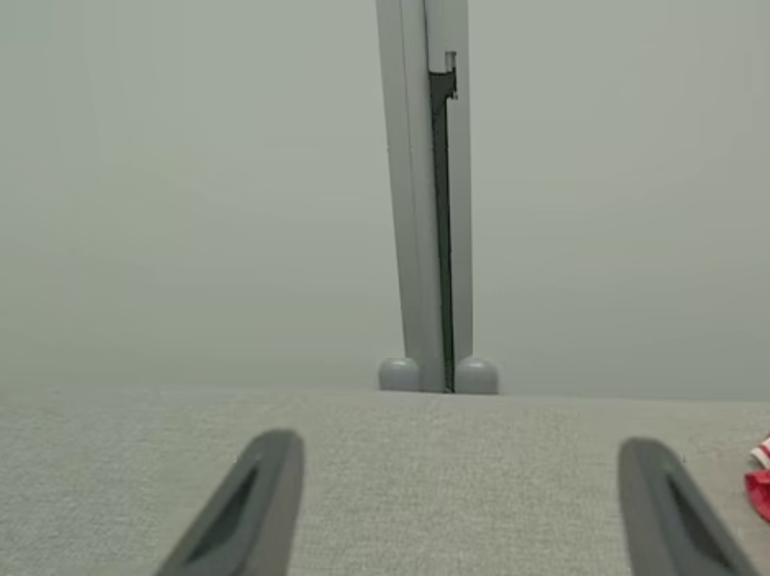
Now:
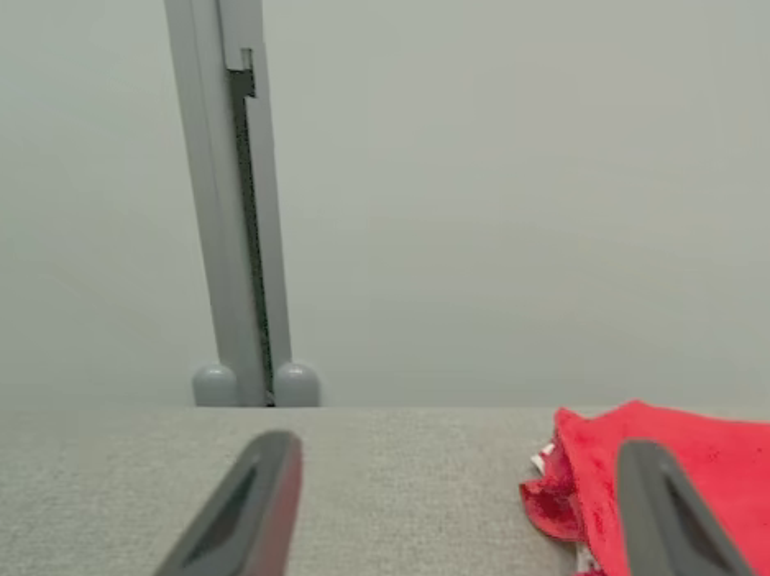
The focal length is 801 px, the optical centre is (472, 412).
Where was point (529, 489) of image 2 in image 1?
[756, 480]
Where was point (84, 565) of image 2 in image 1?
[334, 527]
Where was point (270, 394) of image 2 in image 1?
[450, 384]
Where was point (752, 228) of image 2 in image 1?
out of view
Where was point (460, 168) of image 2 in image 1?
[652, 165]
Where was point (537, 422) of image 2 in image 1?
[754, 416]
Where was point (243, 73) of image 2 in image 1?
[445, 75]
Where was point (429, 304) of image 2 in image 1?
[611, 301]
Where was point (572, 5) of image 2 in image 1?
out of view
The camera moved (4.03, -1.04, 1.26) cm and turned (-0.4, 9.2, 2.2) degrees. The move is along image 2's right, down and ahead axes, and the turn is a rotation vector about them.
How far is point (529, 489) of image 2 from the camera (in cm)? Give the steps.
Match in image 1: (756, 480)
Lens distortion: small
Without the rotation = (756, 480) rotated by (0.4, -9.2, -2.2) degrees = (620, 464)
Disparity in x = 620 - 529 = 91 px
Pixels from centre = 620 - 472 = 148 px
Depth = (focal length * move right - pixels from centre * move ahead) / disparity = (801 * 4.03 - 148 * 1.26) / 91 = (3228.03 - 186.48) / 91 = 3041.55 / 91 = 33.4 cm
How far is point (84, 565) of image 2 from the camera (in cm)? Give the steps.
Match in image 1: (334, 527)
Lens distortion: small
Without the rotation = (334, 527) rotated by (0.4, -9.2, -2.2) degrees = (202, 534)
Disparity in x = 202 - 84 = 118 px
Pixels from centre = 202 - 472 = -270 px
Depth = (focal length * move right - pixels from centre * move ahead) / disparity = (801 * 4.03 - (-270) * 1.26) / 118 = (3228.03 - (-340.2)) / 118 = 3568.23 / 118 = 30.2 cm
